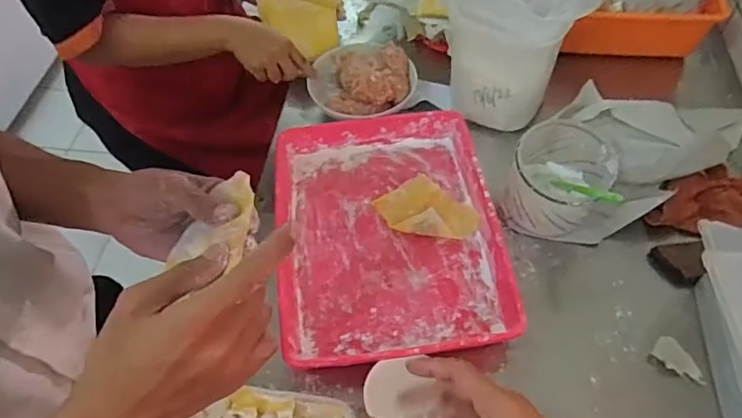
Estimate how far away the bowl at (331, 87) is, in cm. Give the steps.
Opposite edges: (306, 81), (417, 81)
Actual size: about 17.8 cm
Size in the image = 417 - 306 = 111 px
Focal length: about 540 px
Distance = focal length * actual size / size in the image = 540 * 17.8 / 111 = 86.6 cm
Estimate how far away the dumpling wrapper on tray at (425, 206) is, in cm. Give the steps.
Opposite edges: (371, 203), (479, 221)
Actual size: about 15.1 cm
Size in the image = sqrt((479 - 371)^2 + (221 - 203)^2) = 109 px
Distance = focal length * actual size / size in the image = 540 * 15.1 / 109 = 74.8 cm
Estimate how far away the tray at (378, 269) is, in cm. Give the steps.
Opposite edges: (395, 114), (395, 358)
Actual size: about 32.4 cm
Size in the image = 358 - 114 = 244 px
Distance = focal length * actual size / size in the image = 540 * 32.4 / 244 = 71.7 cm
